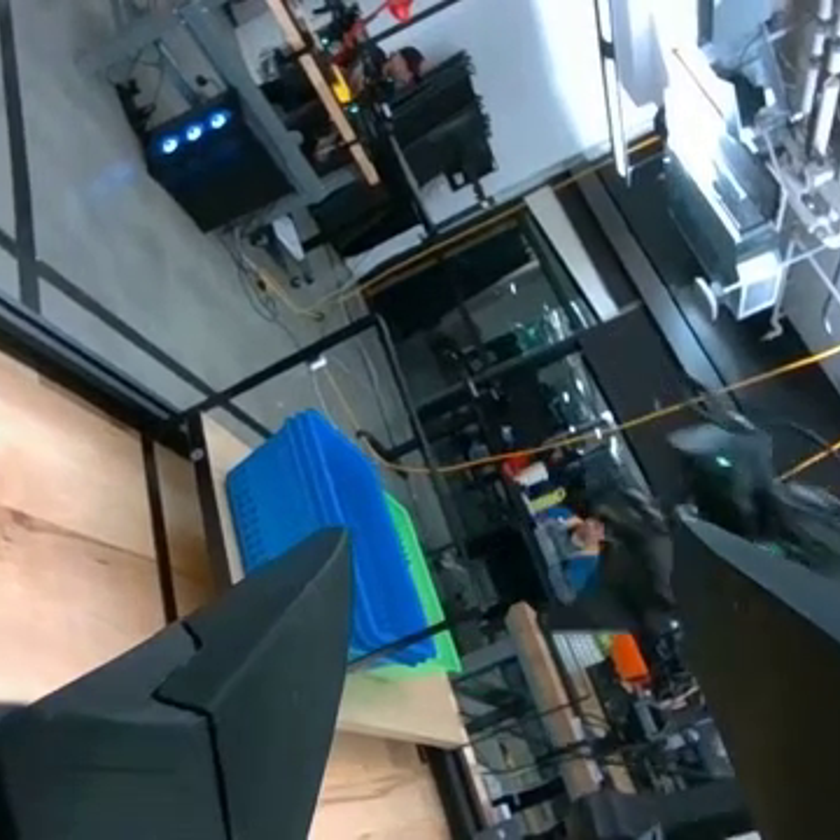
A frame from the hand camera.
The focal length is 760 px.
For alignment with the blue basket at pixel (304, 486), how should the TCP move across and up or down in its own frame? 9.3 centimeters left, then 12.9 centimeters down.
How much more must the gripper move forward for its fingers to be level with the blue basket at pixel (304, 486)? 30.9 centimeters.
